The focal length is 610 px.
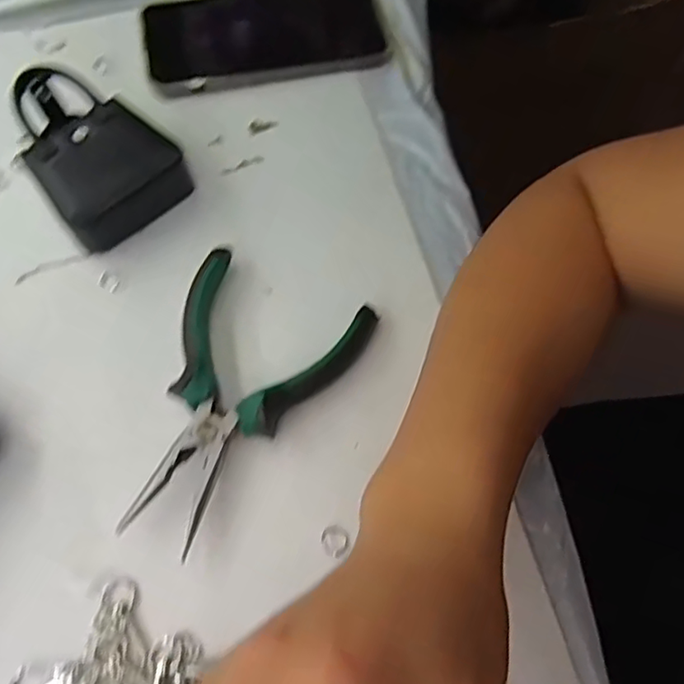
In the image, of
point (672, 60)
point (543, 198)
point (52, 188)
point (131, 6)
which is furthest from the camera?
point (672, 60)

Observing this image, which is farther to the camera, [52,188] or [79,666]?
[52,188]

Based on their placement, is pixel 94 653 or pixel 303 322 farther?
pixel 303 322

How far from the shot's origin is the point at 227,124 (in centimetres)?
39.1

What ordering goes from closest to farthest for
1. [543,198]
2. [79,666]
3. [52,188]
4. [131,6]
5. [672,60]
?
[79,666] → [543,198] → [52,188] → [131,6] → [672,60]

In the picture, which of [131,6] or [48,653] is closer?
[48,653]

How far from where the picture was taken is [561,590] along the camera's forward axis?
0.886 ft

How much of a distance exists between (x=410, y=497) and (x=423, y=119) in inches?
10.64

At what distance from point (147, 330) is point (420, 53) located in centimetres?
26.3

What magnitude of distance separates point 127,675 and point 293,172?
0.921ft

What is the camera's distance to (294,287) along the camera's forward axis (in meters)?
0.335

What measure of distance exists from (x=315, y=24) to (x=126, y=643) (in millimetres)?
389

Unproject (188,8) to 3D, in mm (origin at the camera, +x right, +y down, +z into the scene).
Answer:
(-104, -226, 419)

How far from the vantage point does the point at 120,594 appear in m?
0.271

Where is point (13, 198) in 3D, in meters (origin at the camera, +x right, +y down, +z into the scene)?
(-0.198, -0.087, 0.370)

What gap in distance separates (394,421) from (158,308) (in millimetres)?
141

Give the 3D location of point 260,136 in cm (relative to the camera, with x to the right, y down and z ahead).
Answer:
(-5.2, -12.9, 38.6)

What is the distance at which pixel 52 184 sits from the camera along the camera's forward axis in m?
0.335

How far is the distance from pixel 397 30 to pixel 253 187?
156mm

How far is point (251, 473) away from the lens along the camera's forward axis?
0.293 m

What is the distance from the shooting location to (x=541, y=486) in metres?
0.295

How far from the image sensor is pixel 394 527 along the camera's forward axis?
18.9cm

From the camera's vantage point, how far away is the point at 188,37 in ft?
1.354
